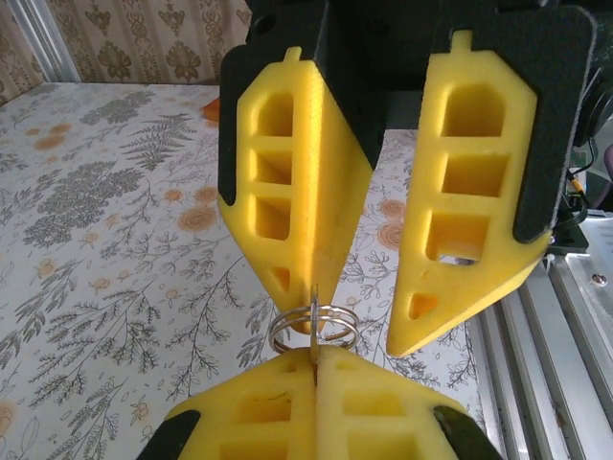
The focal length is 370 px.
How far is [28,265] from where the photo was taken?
0.34 meters

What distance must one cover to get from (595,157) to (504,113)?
1.425 ft

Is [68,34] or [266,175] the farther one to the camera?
[68,34]

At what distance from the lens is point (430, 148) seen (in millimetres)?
72

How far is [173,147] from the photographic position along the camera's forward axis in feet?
1.63

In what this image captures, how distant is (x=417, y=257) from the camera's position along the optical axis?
2.96 inches

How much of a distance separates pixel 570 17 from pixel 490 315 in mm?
266

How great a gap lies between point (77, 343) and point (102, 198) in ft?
0.63

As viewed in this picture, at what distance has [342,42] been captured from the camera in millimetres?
96

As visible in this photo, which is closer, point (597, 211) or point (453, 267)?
point (453, 267)

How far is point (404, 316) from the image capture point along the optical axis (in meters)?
0.08

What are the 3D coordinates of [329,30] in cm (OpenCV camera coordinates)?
(0.5, -4.8, 8.9)

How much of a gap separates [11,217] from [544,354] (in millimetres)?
519

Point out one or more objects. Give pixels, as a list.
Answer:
- key ring (335, 311)

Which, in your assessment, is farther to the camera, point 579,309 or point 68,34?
point 68,34

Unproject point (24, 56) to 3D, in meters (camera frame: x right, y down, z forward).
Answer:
(-0.517, -0.316, 0.670)

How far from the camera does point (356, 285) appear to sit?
312mm

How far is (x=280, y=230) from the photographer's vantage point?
99 millimetres
